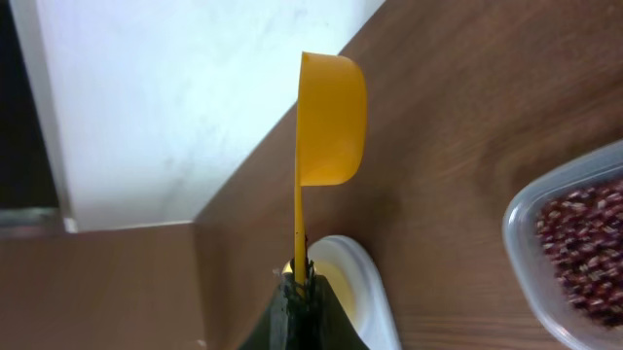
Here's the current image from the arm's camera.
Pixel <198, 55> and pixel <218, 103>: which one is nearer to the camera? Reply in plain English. In this photo, of pixel <198, 55> and pixel <218, 103>, the one closer to the camera is pixel <198, 55>.
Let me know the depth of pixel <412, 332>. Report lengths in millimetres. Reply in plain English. From the viewpoint of this photo, pixel <412, 332> is 376 mm away.
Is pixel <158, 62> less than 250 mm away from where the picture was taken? Nope
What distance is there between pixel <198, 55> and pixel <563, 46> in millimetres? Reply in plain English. Taking depth into account, pixel <198, 55> and pixel <563, 46> are 403 mm apart.
